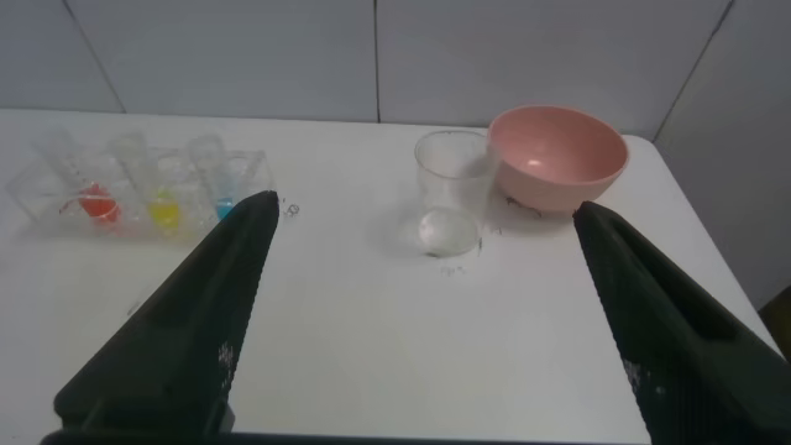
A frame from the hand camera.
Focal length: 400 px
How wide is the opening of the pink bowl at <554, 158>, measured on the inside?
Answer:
Roughly 14.2 centimeters.
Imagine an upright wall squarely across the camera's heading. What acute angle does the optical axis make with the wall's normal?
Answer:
Roughly 46°.
